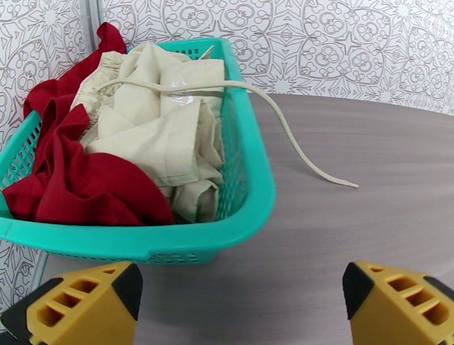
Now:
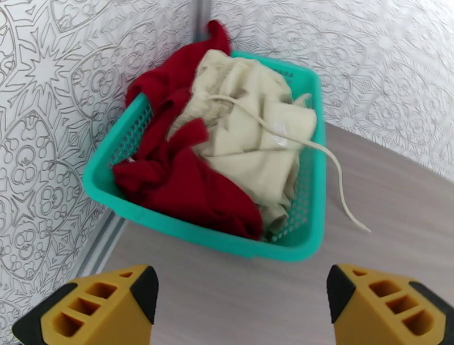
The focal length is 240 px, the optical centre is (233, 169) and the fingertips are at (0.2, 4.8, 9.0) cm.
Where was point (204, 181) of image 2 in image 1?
[68, 164]
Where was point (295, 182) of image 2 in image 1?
[219, 144]
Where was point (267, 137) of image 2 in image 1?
[165, 101]
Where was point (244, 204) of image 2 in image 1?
[125, 176]
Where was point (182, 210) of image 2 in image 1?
[56, 212]
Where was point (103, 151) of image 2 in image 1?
out of view
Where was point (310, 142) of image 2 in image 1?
[219, 82]
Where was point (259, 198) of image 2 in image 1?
[164, 173]
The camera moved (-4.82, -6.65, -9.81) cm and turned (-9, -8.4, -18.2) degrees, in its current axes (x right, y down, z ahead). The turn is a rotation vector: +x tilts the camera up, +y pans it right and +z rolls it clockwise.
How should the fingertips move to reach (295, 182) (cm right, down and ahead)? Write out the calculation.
In image 1: (219, 144)
Lens distortion: small
Corrected for the turn = (219, 144) rotated by (9, 8.4, 18.2) degrees = (269, 108)
Parallax in y = 108 - 182 = -74 px
Pixels from centre = 108 - 169 = -61 px
Depth = (focal length * move down - pixels from centre * move ahead) / parallax = (240 * (-6.65) - (-61) * (-9.81)) / (-74) = (-1596 - 598.41) / (-74) = -2194.41 / (-74) = 29.7 cm
Right of the camera: about 7.9 cm
Down from the camera: about 1.6 cm
From the fingertips = (right, down, depth) - fingertips = (7.9, 1.6, 29.7) - (0.2, 4.8, 9.0) = (7.7, -3.2, 20.7) cm
Would the fingertips close on that exact spot? no
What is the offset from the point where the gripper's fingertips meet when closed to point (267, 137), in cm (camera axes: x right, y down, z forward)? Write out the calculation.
In image 1: (165, 101)
Lens distortion: small
Corrected for the turn = (165, 101) rotated by (9, 8.4, 18.2) degrees = (230, 47)
Parallax in y = 47 - 137 = -90 px
Pixels from centre = 47 - 169 = -122 px
Depth = (focal length * move down - pixels from centre * move ahead) / parallax = (240 * (-6.65) - (-122) * (-9.81)) / (-90) = (-1596 - 1196.82) / (-90) = -2792.82 / (-90) = 31.0 cm
Right of the camera: about 4.4 cm
Down from the camera: about -4.3 cm
From the fingertips = (right, down, depth) - fingertips = (4.4, -4.3, 31.0) - (0.2, 4.8, 9.0) = (4.2, -9.1, 22.0) cm
Would the fingertips close on that exact spot? no
